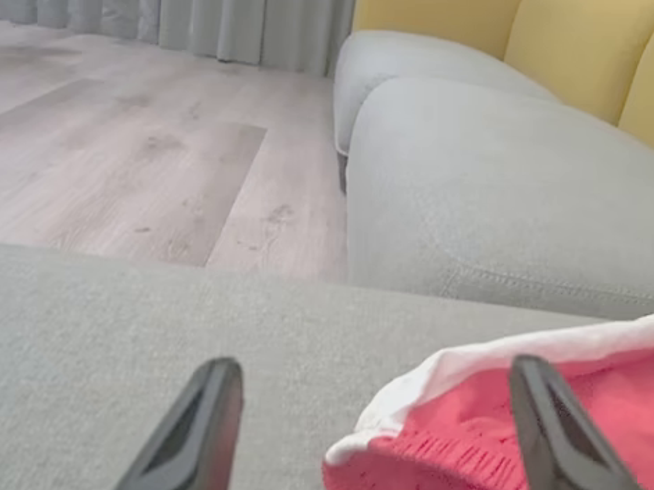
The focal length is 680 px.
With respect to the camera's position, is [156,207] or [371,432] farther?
[156,207]

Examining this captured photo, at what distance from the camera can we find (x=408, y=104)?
1239 millimetres

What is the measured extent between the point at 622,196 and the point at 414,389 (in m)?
0.642

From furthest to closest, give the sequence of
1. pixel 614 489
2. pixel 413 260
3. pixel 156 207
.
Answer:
pixel 156 207
pixel 413 260
pixel 614 489

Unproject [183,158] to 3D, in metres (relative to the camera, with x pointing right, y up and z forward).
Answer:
(-0.383, 0.228, 1.905)

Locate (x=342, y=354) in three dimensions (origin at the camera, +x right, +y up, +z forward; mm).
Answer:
(8, -54, 330)

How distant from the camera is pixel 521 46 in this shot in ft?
8.168

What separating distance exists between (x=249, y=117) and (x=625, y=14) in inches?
50.86

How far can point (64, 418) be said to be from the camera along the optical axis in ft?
0.848

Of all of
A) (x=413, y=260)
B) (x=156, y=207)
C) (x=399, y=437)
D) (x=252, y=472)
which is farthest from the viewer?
(x=156, y=207)

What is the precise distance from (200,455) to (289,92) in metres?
3.073

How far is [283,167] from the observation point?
198.8 cm

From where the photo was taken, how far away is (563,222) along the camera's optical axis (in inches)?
26.58

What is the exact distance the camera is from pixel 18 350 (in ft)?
0.986

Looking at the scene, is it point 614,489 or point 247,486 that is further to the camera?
point 247,486

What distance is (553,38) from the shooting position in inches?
84.91

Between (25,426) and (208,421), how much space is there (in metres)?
0.194

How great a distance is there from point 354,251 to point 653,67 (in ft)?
3.088

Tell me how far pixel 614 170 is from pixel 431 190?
303 millimetres

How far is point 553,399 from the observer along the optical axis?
0.092m

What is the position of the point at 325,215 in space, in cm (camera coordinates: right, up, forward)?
(-0.1, 6.8, 165.9)

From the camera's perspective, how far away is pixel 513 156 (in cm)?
89.6

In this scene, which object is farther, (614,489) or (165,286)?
(165,286)
